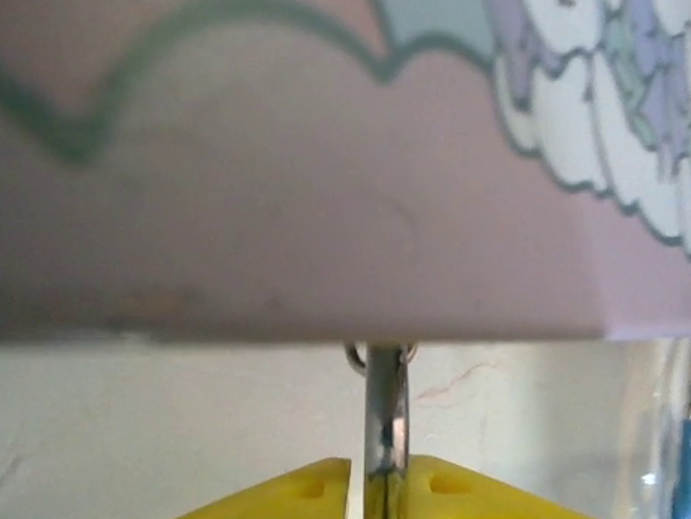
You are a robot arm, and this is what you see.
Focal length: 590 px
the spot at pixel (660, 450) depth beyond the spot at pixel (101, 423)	23 centimeters
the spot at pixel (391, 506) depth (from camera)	7 centimeters
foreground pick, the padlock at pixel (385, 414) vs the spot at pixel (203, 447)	the padlock at pixel (385, 414)
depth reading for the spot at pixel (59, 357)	9 centimeters
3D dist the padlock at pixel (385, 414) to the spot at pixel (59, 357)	5 centimeters
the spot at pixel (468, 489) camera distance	8 centimeters
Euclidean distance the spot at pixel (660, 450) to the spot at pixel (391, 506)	31 centimeters
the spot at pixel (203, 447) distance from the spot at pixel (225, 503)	3 centimeters
